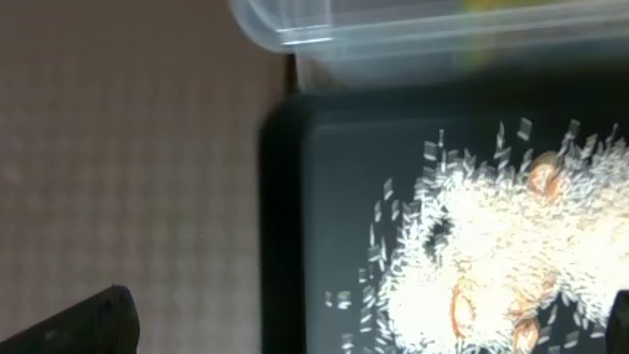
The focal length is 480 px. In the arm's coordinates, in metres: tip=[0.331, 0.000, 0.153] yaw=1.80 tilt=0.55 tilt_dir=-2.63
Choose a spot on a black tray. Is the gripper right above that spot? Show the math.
Black tray: pixel (343, 138)
Spot straight below the gripper: (418, 252)
Error right in the image ~ -0.042 m
Error up in the image ~ 0.062 m
Image right, in the arm's axes = (cos(yaw), sin(yaw)) = (cos(1.80), sin(1.80)) = (-0.227, 0.974)
Image up, in the arm's axes = (-sin(yaw), cos(yaw)) = (-0.974, -0.227)
Move = error right * image right + error up * image up = -0.042 * (-0.227, 0.974) + 0.062 * (-0.974, -0.227) = (-0.051, -0.055) m
Goal = tip + move = (0.331, 0.000) + (-0.051, -0.055) = (0.280, -0.055) m
Length of the move = sqrt((-0.051)**2 + (-0.055)**2) = 0.075 m
Lined up (within 0.02 m)? 0.075 >= 0.02, so no
